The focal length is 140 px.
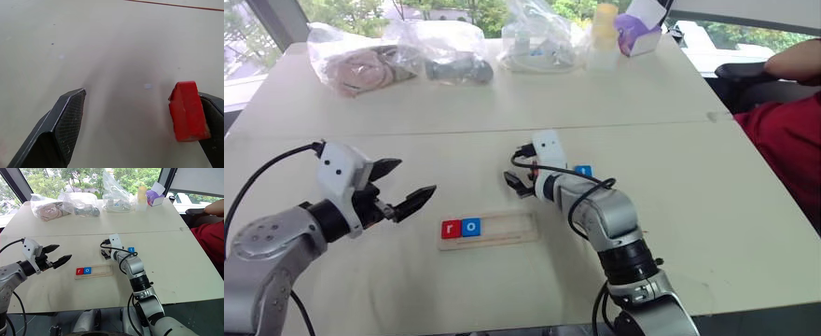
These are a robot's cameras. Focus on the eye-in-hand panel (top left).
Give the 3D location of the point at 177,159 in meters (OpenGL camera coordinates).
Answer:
(0.040, -0.046, -0.082)

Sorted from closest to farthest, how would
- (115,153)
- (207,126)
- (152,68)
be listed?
(207,126) < (115,153) < (152,68)

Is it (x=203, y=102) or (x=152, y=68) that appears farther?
(x=152, y=68)

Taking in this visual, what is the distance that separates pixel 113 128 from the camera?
3.86 inches

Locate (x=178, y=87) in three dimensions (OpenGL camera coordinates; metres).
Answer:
(0.041, -0.002, -0.083)

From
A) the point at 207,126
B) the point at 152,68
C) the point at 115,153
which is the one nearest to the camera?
the point at 207,126

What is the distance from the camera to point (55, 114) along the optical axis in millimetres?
64

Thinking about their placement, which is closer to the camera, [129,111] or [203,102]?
[203,102]

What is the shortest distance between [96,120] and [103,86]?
2.9 cm

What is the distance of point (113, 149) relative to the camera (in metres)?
0.091

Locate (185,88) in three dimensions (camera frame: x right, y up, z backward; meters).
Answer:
(0.043, -0.002, -0.079)

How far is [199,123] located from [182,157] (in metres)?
0.027

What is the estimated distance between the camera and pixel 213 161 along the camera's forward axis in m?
0.069

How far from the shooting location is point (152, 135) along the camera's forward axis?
0.093 meters

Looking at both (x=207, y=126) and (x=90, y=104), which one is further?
(x=90, y=104)

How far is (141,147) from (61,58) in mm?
107

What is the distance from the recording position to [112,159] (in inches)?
3.45

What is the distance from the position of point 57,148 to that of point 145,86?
7.6 cm

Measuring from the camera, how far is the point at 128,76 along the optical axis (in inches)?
4.61

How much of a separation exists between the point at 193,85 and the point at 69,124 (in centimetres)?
7.2

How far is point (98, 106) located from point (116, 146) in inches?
1.26

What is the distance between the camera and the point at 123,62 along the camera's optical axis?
0.406 ft

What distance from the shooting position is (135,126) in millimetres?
97
